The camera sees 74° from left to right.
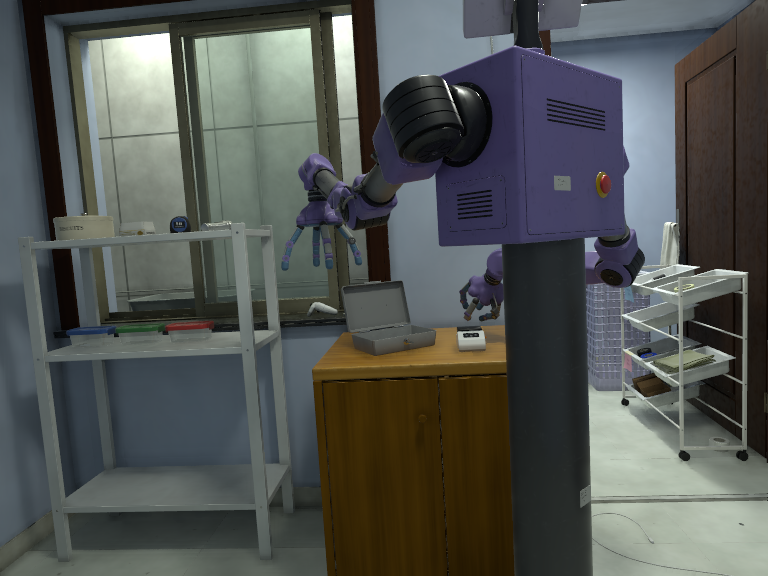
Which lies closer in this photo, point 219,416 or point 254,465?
point 254,465

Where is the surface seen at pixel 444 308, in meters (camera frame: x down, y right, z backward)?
(0.084, 0.249, -2.114)

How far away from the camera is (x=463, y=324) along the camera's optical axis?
2114 mm

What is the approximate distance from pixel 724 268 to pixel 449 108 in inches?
100.44

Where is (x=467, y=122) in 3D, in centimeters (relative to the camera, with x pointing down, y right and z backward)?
(-26.0, 13.1, -80.6)

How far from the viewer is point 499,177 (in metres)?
0.82

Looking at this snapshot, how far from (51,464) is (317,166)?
4.966ft

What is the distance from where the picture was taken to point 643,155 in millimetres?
4064

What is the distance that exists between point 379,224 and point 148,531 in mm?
1765

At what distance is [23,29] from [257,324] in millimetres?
1569

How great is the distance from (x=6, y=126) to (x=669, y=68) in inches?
170.53

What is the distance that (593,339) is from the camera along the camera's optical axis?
3.56 metres

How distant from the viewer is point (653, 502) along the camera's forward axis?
2.10 meters

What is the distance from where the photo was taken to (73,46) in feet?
7.50

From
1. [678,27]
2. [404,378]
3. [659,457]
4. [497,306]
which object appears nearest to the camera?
[404,378]

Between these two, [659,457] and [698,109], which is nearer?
[659,457]

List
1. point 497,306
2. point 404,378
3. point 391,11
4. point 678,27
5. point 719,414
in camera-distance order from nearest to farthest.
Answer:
point 404,378
point 497,306
point 391,11
point 719,414
point 678,27

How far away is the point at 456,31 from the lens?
2.01 m

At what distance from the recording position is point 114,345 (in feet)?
6.51

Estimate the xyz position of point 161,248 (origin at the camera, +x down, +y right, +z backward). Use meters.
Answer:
(-0.227, -1.277, -2.944)

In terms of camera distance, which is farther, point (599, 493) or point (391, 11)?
point (599, 493)

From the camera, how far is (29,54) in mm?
2132

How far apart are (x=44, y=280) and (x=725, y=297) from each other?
10.769ft
